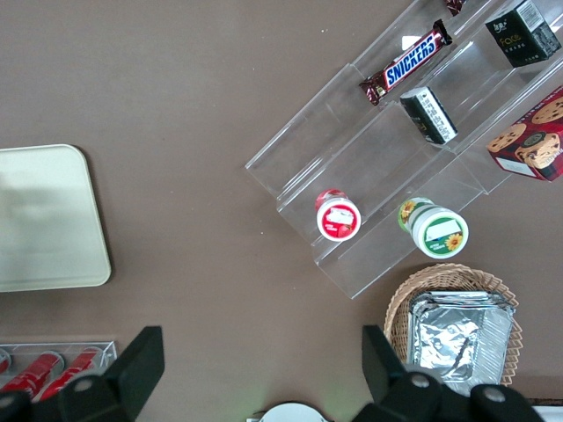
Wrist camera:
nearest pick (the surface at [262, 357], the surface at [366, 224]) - The surface at [366, 224].
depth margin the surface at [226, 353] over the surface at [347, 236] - 29.7cm.
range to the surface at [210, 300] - 66.1cm.
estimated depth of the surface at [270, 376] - 69.9cm.
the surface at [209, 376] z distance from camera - 70.6cm.
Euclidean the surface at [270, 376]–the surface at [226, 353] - 10.0cm.
